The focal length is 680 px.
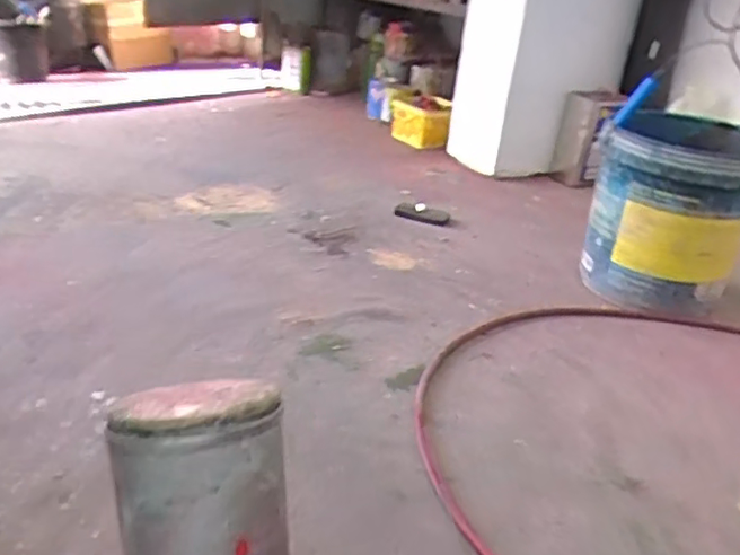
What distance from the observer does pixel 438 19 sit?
2.657 meters

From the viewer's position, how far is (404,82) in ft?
7.974

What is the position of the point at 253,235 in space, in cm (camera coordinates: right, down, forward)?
(-24.9, -9.0, 143.7)

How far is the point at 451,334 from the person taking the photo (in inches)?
45.14

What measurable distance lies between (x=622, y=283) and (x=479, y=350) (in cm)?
36.9

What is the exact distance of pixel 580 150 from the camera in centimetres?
199.3

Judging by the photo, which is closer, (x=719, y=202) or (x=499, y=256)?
(x=719, y=202)

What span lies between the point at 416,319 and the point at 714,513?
1.721 feet

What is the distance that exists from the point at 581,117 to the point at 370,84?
1.018 m

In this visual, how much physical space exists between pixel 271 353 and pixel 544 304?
21.42 inches

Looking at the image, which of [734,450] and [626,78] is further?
[626,78]

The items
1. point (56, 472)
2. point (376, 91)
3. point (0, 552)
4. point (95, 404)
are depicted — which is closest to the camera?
point (0, 552)

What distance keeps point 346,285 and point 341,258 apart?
13.1 cm

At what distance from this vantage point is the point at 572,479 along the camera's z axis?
865 mm

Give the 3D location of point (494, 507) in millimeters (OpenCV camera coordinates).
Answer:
(147, 272, 808)

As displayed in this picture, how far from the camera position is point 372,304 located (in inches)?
47.55

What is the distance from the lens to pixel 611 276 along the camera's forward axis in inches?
51.46

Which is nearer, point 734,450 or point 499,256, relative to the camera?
point 734,450

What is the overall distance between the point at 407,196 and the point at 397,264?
32.3cm

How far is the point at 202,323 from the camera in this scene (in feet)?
3.570

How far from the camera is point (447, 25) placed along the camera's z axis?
103.65 inches

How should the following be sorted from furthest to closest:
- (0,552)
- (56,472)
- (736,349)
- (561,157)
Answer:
(561,157), (736,349), (56,472), (0,552)

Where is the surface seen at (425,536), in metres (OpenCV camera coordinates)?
(0.061, 0.286, 0.751)
